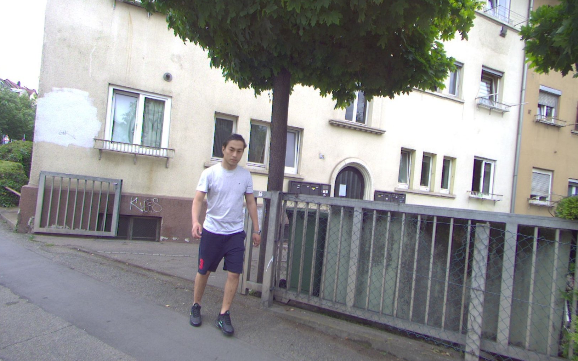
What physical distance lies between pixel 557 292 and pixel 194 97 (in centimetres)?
718

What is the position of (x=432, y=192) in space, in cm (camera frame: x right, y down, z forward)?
(443, 36, 1064)

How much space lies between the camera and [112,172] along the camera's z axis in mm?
7203

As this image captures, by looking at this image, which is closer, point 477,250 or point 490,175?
point 477,250

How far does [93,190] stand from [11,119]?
68.3 m

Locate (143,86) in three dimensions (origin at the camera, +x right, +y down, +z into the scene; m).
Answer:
(-3.02, -1.88, 7.46)

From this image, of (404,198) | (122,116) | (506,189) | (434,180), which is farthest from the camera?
(506,189)

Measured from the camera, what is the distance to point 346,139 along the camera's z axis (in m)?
9.45

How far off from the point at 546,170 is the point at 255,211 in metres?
13.9

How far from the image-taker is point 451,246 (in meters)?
3.11

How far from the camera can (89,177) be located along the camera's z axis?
687 cm

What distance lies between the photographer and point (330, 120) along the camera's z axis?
9224mm

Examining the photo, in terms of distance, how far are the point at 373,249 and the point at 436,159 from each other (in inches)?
331

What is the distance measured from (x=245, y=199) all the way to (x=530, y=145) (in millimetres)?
13005

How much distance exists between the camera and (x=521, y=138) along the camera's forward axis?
1231 cm

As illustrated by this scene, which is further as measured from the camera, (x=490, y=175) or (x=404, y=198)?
(x=490, y=175)

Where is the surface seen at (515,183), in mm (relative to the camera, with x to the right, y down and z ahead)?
(8014, 114, 12144)

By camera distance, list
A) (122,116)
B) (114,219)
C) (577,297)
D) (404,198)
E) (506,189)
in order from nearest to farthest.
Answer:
(577,297)
(114,219)
(122,116)
(404,198)
(506,189)

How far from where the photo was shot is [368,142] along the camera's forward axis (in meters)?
9.75

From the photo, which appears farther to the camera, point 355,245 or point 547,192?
point 547,192

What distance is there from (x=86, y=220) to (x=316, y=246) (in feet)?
17.1

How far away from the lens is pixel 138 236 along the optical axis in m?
7.46

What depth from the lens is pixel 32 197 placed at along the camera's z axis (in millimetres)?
6564
